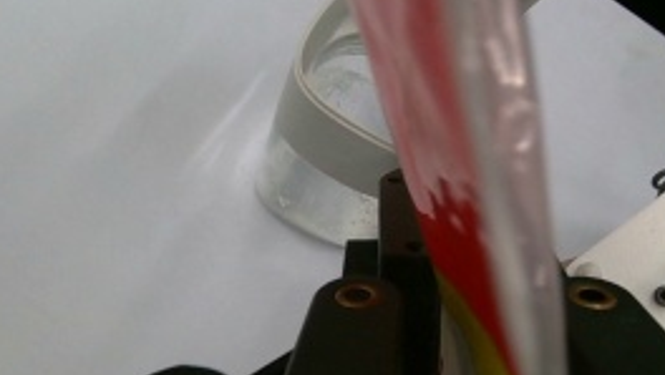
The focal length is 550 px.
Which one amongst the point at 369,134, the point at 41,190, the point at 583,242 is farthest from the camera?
the point at 583,242

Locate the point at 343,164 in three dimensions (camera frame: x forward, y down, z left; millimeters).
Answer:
(210, -9, -5)

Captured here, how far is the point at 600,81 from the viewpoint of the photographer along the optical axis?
0.386 m

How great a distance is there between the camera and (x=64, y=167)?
0.883 ft

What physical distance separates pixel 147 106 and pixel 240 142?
0.050 meters

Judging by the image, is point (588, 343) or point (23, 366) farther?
point (23, 366)

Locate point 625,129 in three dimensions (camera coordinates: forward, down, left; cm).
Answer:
(37.3, -4.2, -21.0)

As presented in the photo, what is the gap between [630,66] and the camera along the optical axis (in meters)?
0.401

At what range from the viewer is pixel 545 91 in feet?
1.208

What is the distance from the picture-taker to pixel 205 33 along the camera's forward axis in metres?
0.320

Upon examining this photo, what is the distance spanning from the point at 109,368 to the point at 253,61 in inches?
6.96

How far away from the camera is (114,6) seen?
31.3 centimetres

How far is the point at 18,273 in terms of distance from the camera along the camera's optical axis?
24.5 centimetres

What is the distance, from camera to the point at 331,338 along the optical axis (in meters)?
0.067

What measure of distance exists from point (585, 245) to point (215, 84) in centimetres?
23.9

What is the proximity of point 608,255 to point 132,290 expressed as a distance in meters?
0.205

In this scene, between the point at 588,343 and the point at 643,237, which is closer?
the point at 588,343

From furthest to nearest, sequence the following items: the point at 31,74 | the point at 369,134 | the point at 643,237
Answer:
the point at 31,74, the point at 369,134, the point at 643,237

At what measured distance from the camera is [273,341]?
258 millimetres

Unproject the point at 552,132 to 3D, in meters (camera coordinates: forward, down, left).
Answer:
(0.355, -0.037, -0.148)

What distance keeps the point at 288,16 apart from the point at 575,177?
210mm

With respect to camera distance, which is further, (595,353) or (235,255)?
(235,255)

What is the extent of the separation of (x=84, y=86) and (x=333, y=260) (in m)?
0.153
